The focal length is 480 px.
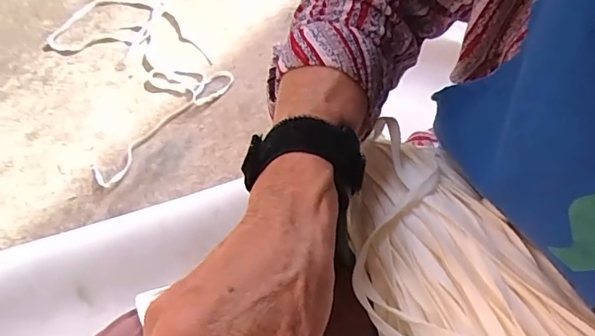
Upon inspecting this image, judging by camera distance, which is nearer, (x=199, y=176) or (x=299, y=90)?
(x=299, y=90)

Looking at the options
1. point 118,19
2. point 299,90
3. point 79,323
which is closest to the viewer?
point 299,90

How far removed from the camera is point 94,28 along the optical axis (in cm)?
124.4

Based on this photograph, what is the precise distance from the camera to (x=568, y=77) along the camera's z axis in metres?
0.200

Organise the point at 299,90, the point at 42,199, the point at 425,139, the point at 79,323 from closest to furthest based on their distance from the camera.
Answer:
the point at 299,90
the point at 425,139
the point at 79,323
the point at 42,199

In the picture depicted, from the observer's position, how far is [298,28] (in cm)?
28.1

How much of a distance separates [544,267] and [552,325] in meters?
0.033

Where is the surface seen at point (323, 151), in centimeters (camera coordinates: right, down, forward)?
(1.3, -0.7, 22.9)

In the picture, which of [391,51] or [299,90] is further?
[391,51]

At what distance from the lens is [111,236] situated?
30.17 inches

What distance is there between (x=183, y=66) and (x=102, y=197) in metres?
0.368

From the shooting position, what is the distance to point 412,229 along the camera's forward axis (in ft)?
0.933

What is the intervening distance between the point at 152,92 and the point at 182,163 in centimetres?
22.3

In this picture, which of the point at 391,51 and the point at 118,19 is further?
the point at 118,19

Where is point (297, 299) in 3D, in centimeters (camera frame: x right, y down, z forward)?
(0.0, 5.4, 19.6)

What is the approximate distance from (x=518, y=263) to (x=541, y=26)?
13.1 centimetres

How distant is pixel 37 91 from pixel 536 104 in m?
1.126

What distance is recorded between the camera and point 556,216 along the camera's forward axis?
0.734 ft

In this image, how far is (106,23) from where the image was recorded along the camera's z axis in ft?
4.125

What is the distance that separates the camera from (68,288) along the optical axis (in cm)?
74.3

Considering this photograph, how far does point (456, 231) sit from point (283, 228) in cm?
12.0

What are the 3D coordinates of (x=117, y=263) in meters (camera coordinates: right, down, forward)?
(-0.267, 0.144, 0.749)

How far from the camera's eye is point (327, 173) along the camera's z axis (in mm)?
223
